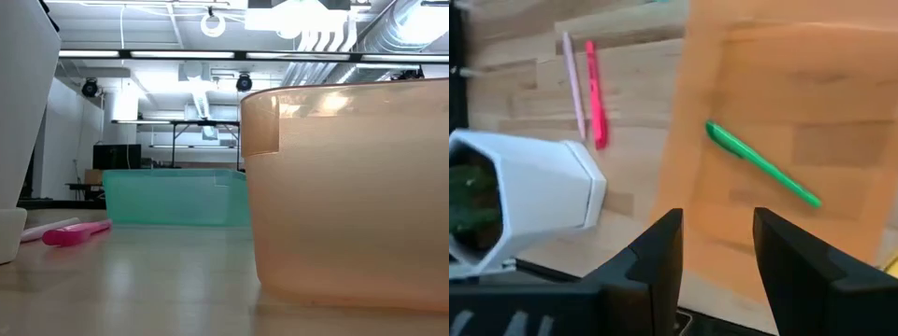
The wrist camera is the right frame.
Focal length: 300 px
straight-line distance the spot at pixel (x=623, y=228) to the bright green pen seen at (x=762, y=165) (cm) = 21
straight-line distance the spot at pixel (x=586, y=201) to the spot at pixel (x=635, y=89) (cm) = 15
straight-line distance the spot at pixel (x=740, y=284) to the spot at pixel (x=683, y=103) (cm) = 21
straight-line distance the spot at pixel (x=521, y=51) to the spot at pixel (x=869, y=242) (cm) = 51
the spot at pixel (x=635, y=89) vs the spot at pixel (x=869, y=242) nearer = spot at pixel (x=869, y=242)
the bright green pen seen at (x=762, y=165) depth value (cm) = 30
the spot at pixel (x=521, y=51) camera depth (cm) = 47
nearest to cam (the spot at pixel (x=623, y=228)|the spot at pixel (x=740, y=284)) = spot at pixel (x=740, y=284)
